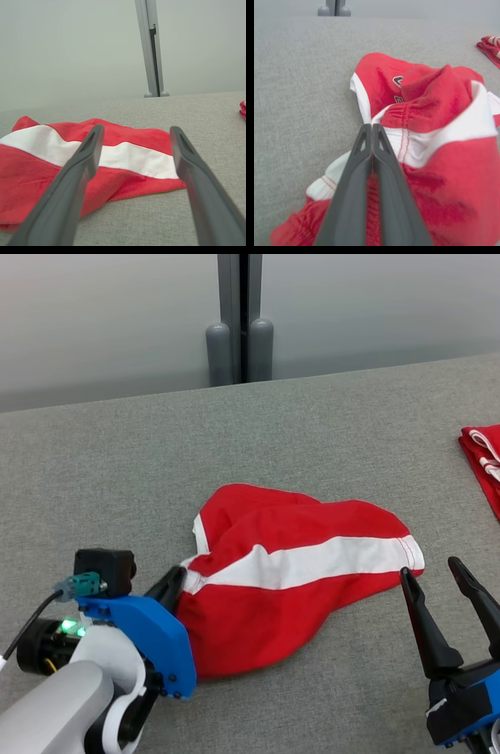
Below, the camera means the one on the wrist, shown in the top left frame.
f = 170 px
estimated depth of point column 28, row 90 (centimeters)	90.1
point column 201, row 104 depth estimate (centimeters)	34.2
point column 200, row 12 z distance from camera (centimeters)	50.6
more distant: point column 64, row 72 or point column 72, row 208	point column 64, row 72
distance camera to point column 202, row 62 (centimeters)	59.2
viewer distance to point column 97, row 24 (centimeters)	61.6
